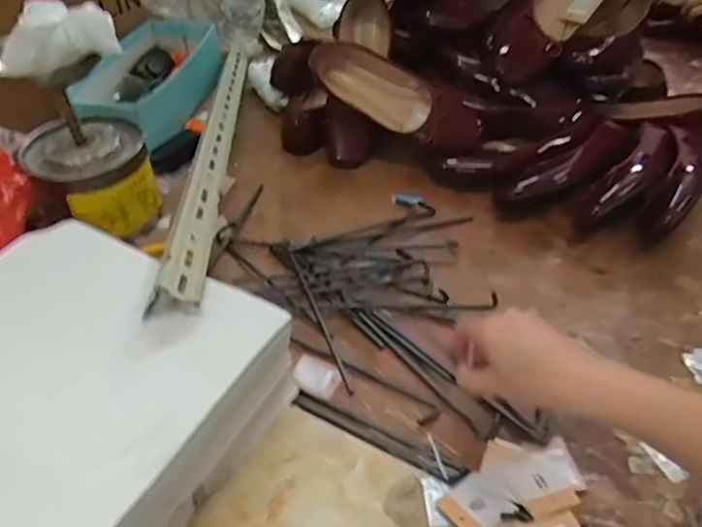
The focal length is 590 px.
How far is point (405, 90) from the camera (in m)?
0.772
